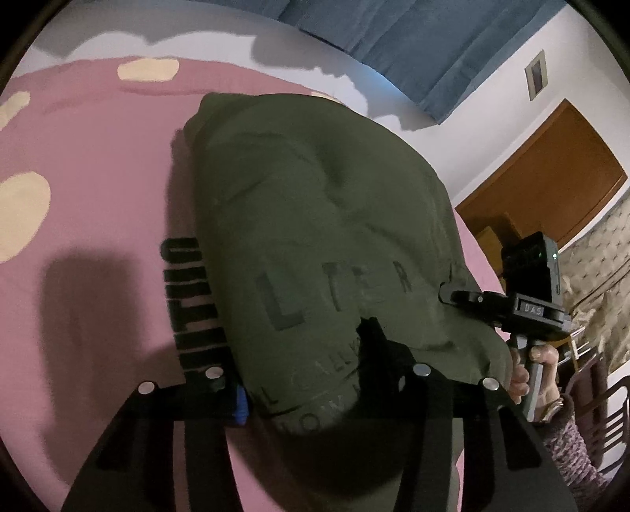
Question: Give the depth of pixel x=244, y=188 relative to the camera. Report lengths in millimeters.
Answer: 116mm or so.

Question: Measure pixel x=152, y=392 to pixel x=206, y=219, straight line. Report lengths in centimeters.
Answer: My estimate is 8.6cm.

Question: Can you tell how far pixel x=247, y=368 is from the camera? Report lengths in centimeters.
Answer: 8.2cm.

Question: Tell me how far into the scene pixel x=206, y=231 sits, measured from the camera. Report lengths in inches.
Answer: Close to 4.4in.

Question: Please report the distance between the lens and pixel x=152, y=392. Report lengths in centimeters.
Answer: Around 6.1cm.

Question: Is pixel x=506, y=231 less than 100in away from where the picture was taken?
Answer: yes

